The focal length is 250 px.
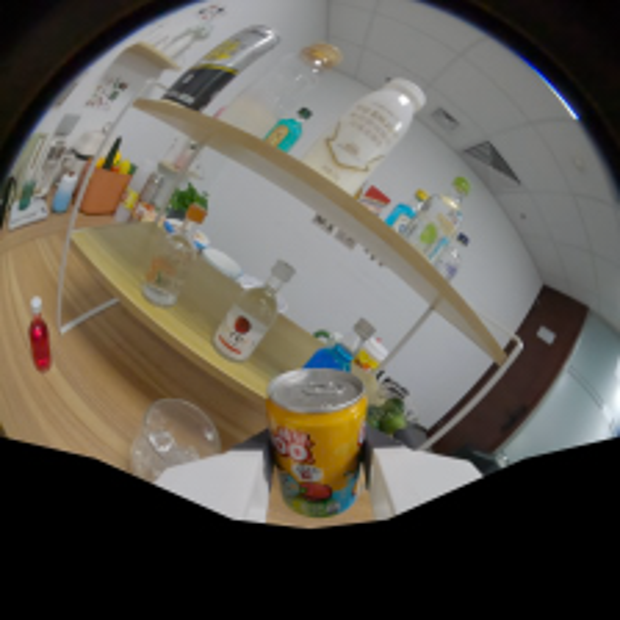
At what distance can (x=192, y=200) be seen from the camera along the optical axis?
1182 millimetres

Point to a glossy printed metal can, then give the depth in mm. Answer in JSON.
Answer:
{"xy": [319, 438], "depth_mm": 87}

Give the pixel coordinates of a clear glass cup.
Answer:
(172, 433)

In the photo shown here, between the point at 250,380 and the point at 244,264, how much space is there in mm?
1926

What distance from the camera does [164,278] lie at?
0.603 feet

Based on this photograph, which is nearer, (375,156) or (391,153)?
(375,156)

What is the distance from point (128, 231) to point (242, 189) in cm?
180.6

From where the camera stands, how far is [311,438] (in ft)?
0.286

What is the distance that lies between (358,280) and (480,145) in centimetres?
170.7

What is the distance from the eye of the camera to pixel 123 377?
25.2 cm

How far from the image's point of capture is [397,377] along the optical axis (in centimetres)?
235.7

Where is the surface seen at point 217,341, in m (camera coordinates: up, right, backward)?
(-0.027, -0.083, -0.205)

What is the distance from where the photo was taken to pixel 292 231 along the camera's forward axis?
1.905 meters

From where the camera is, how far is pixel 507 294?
6.635 ft

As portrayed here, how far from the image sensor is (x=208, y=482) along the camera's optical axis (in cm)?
6.5

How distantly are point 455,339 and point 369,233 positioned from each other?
2533 mm

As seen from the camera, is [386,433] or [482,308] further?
[482,308]

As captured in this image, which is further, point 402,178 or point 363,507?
point 402,178

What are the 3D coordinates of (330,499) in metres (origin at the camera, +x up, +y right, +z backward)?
(-0.096, 0.011, -0.096)
